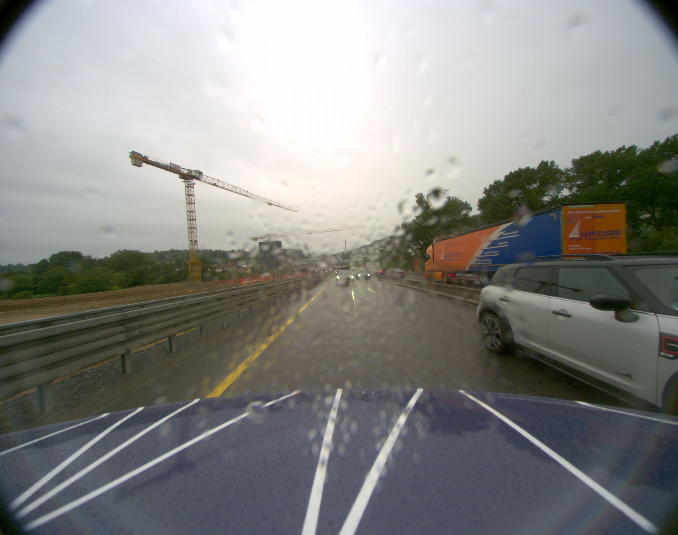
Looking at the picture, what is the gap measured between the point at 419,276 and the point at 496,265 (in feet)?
90.2

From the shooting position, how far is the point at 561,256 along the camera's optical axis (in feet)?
32.2

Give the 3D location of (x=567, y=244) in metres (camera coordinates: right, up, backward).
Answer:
(9.12, 1.04, -9.55)

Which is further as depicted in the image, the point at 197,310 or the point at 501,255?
the point at 501,255

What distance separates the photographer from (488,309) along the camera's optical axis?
4048mm

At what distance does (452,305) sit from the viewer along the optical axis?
32.1ft

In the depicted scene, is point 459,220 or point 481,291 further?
point 459,220

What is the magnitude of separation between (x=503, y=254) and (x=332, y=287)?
12.7m

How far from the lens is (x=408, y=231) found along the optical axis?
228ft

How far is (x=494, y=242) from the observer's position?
14.1 metres

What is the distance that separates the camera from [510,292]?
12.4 feet

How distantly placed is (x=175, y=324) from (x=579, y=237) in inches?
526

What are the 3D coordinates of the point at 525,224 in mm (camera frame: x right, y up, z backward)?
(9143, 2249, -11748)

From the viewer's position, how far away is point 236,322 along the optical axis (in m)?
8.04

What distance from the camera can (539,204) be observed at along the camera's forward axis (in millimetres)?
51186

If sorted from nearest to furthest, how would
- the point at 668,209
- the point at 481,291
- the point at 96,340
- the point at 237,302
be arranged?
the point at 96,340, the point at 481,291, the point at 237,302, the point at 668,209

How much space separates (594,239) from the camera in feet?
29.2

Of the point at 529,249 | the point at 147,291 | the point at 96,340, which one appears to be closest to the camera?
the point at 96,340

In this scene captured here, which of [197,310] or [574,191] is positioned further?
[574,191]

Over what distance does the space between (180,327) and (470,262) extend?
17333 millimetres

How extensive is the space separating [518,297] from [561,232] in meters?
8.75

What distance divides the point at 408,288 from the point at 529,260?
25.7ft

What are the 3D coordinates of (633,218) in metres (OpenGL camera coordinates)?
(10.98, 1.93, -8.90)
